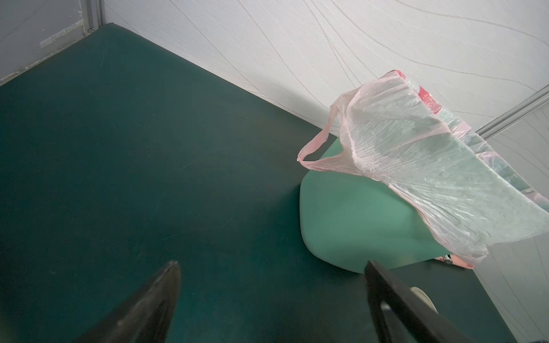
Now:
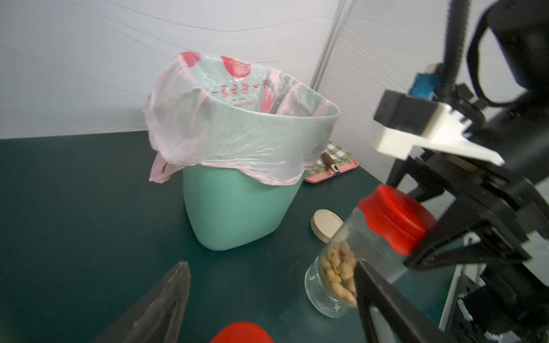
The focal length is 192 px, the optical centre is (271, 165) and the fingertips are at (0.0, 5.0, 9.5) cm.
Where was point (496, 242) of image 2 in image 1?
out of view
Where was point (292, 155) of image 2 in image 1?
[483, 233]
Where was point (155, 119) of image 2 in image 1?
[350, 119]
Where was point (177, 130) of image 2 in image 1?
[373, 140]
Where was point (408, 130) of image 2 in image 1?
out of view
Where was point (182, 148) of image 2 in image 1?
[375, 160]
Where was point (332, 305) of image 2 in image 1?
out of view
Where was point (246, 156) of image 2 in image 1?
[438, 205]
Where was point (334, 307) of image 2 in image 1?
out of view
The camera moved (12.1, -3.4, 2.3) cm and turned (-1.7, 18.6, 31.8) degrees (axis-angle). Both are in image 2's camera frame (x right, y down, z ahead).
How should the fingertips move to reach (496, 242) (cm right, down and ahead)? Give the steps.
Match in image 1: out of view, so can't triangulate
Depth by eye ≈ 14.1 cm
Right of the camera ≈ 16.5 cm
Down from the camera ≈ 5.3 cm
From the fingertips = (right, down, depth) - fingertips = (16.5, 5.3, 14.1) - (0.0, 5.0, 9.5) = (16.5, 0.3, 4.6) cm
Would closing now pinch that exact spot? no
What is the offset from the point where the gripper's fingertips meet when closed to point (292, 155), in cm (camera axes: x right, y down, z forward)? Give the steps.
Match in image 1: (483, 233)
Lens distortion: small
Without the rotation = (483, 233) rotated by (1.7, -18.6, -31.8) degrees = (381, 133)
Shift in x = 381 - 292 = 89 px
Pixels from centre = 381 - 271 = 110 px
Depth = (focal length · move right - pixels from centre · move ahead) / shift = (192 · 12.1 - 110 · 2.3) / 89 = (2323.2 - 253) / 89 = 2070.2 / 89 = 23.3 cm
Right of the camera = (x - centre x) · depth / focal length = (292 - 271) · 23.3 / 192 = 2.5 cm
Down from the camera = (y - centre y) · depth / focal length = (155 - 165) · 23.3 / 192 = -1.2 cm
From the fingertips = (right, down, depth) - fingertips = (2.5, -1.2, 23.3) - (0.0, 5.0, 9.5) = (2.5, -6.2, 13.8) cm
Would closing now pinch that exact spot? no
